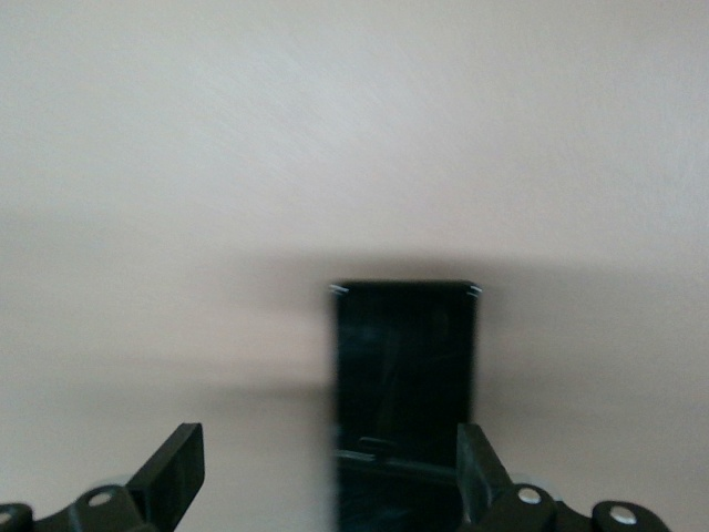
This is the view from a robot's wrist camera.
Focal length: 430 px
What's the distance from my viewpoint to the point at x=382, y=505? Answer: 8.2 inches
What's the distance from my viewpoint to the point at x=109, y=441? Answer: 9.3 inches
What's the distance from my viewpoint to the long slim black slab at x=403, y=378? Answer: 7.8 inches
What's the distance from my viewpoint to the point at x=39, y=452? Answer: 9.4 inches
